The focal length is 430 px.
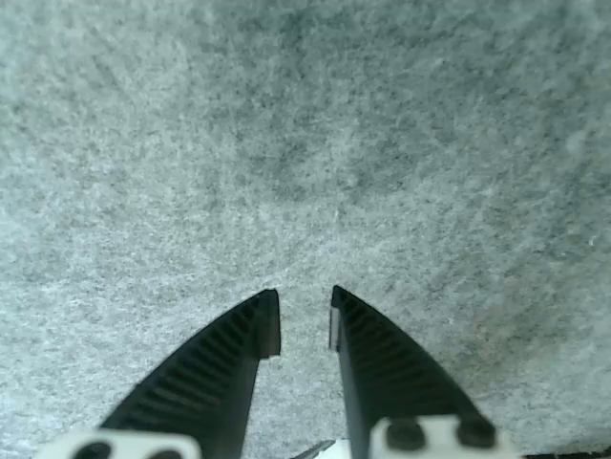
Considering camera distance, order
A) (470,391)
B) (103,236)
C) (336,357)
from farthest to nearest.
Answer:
(470,391) > (336,357) > (103,236)

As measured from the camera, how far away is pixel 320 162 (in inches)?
5.22

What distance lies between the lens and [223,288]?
16.1 centimetres

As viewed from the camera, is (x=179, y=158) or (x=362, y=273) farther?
(x=362, y=273)

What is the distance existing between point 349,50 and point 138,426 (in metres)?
0.099

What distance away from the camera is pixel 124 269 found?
0.151 m

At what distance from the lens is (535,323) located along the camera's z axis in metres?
0.195

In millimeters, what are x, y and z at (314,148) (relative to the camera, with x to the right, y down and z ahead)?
(3, -25, 130)

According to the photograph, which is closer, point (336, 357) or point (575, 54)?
point (575, 54)

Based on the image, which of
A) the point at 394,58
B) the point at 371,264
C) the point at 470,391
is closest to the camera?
the point at 394,58

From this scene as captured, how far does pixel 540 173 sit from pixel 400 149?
51 millimetres

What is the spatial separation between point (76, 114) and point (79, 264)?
0.180ft

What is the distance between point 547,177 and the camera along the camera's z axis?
146mm

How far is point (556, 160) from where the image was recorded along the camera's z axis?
0.142 metres

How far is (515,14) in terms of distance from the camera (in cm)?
11.2

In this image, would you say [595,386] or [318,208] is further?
[595,386]

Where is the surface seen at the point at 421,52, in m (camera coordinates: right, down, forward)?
(0.031, -0.048, 0.116)

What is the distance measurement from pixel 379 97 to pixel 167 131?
0.199 ft

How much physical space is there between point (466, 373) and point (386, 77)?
159 millimetres

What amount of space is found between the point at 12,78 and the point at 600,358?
0.272 metres

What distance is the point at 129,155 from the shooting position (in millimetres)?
125

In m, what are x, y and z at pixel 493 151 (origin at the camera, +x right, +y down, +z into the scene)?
(0.060, -0.025, 0.137)

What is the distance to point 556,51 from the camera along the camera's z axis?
0.119 meters
